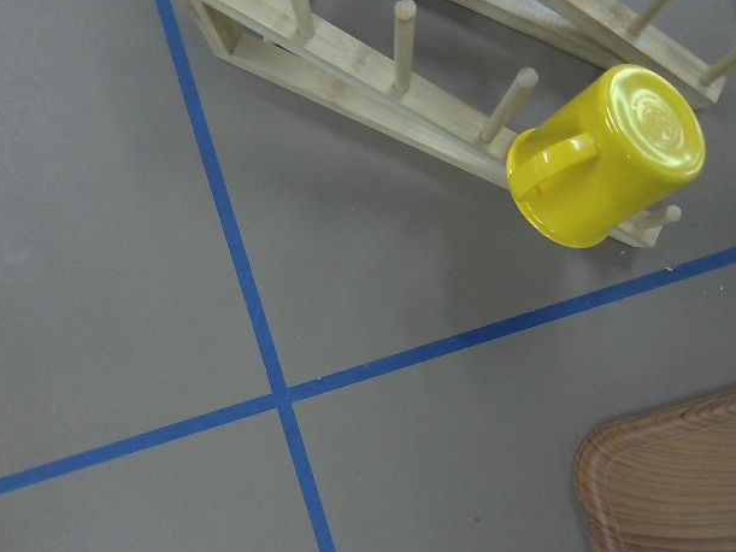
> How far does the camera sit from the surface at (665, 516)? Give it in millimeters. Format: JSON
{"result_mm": 343}
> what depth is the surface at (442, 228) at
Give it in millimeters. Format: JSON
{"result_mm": 370}
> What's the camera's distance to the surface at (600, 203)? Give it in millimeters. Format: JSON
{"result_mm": 277}
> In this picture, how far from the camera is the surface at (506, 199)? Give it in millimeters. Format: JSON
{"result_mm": 371}
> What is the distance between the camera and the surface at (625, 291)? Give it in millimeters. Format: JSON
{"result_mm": 366}
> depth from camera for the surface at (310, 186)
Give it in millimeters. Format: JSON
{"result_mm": 372}
